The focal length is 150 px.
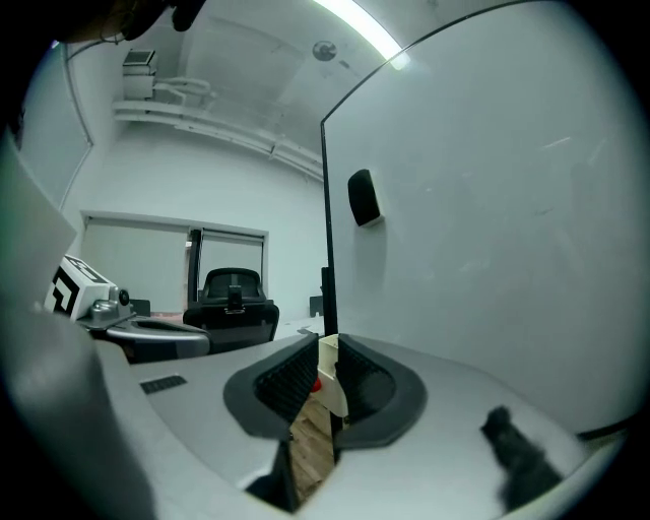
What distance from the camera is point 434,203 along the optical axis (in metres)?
0.198

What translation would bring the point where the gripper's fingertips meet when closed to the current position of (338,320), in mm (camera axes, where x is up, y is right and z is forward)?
(-92, 34, 244)

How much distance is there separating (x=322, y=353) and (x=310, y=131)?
2849 millimetres

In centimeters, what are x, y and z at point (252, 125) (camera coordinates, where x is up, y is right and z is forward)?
(159.5, -88.9, 136.8)

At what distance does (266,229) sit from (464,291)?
6.246 feet

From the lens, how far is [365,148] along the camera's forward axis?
309 mm

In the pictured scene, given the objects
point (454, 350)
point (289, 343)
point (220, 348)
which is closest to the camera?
point (289, 343)

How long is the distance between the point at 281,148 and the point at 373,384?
2.308m

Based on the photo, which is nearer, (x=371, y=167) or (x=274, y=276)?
(x=371, y=167)

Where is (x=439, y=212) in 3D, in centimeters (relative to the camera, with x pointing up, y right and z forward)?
(6.9, 16.5, 19.2)

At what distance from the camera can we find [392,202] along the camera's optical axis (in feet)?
0.837

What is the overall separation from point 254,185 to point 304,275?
1339 mm

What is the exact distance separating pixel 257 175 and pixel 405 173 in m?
2.082

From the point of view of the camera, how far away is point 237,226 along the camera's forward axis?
5.071ft

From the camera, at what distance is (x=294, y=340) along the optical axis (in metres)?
0.092

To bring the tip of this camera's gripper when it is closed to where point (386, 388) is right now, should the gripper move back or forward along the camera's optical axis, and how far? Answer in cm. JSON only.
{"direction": "back", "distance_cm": 5.0}

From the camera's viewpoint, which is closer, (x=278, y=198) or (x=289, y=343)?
(x=289, y=343)

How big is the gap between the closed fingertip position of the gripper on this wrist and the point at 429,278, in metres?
0.186

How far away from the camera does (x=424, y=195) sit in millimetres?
210

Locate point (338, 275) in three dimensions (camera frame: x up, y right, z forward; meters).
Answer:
(-0.039, 0.027, 0.361)

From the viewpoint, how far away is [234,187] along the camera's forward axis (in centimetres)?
155.5

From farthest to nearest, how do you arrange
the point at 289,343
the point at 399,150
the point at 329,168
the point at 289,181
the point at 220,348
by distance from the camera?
the point at 289,181 > the point at 220,348 > the point at 329,168 > the point at 399,150 > the point at 289,343

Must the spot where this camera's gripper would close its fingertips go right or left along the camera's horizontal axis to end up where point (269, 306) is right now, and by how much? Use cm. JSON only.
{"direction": "left", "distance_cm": 32.2}

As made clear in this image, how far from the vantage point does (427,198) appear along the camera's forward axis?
8.12 inches

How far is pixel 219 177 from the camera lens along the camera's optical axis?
1445 millimetres

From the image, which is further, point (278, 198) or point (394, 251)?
point (278, 198)

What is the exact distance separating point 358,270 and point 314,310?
1619mm
